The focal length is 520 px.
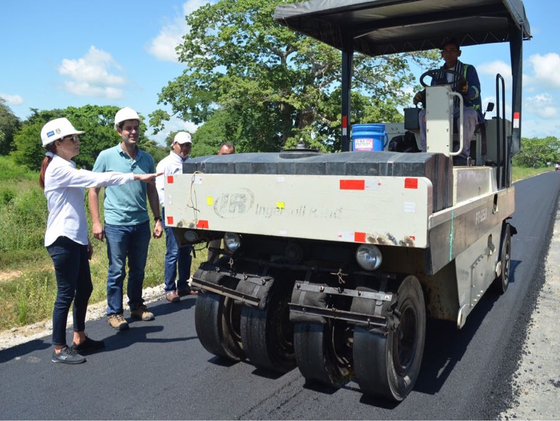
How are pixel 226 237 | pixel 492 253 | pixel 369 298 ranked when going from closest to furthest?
pixel 369 298, pixel 226 237, pixel 492 253

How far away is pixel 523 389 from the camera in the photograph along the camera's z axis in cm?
364

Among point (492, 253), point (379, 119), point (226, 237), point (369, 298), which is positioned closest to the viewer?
point (369, 298)

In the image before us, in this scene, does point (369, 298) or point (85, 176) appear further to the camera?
point (85, 176)

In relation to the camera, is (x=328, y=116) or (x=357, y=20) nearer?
(x=357, y=20)

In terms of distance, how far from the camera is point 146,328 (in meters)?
4.97

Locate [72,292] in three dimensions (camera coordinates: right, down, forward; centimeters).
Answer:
(-163, 64, 404)

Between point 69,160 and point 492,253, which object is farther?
point 492,253

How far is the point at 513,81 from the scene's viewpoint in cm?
567

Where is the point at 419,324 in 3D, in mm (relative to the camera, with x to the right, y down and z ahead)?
(970, 793, 3601)

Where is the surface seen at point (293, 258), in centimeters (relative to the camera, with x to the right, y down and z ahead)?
(9, 33, 359)

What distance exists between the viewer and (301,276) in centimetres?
377

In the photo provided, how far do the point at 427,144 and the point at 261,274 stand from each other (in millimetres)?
1887

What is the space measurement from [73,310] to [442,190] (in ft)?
10.1

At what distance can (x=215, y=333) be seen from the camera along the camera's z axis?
3900mm

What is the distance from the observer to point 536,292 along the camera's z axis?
250 inches

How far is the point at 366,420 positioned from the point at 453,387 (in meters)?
0.85

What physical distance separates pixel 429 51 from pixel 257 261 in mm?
17080

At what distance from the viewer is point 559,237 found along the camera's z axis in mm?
10891

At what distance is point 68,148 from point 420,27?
430 centimetres

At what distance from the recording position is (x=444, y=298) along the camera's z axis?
4.00 m

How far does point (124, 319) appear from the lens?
5086 millimetres

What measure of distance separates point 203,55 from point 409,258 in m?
22.7
